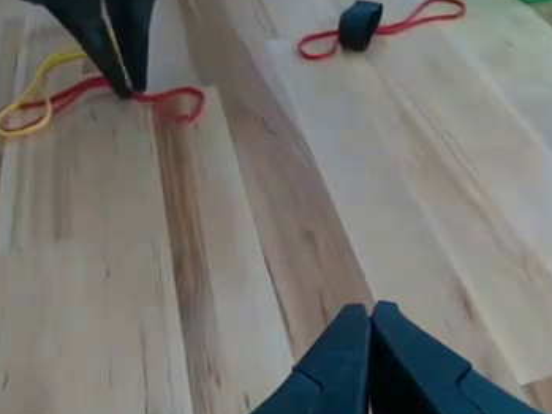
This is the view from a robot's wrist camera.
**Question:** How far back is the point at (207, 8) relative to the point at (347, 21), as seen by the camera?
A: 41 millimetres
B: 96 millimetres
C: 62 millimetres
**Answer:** C

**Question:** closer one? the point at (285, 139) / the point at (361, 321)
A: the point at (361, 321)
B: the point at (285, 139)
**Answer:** A

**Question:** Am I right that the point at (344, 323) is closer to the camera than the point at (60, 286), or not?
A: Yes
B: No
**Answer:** A

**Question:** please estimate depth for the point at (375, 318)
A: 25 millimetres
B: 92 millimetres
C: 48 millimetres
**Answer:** B

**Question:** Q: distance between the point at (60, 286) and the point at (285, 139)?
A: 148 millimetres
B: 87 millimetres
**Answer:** A

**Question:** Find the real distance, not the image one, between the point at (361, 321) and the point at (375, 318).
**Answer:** 4 millimetres.

